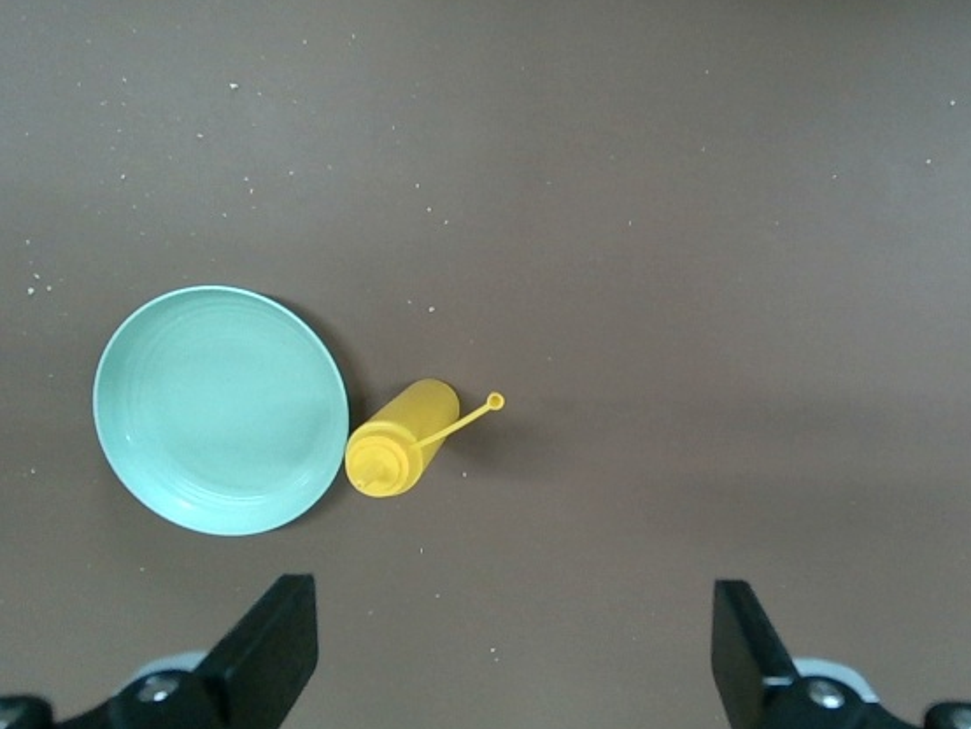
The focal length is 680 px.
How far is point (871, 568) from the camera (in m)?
0.564
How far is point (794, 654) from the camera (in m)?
0.575
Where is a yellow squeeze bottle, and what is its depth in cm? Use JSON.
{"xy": [395, 445], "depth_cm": 39.9}
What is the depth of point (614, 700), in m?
0.583
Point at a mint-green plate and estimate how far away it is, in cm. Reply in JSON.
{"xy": [219, 396], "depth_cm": 54.0}
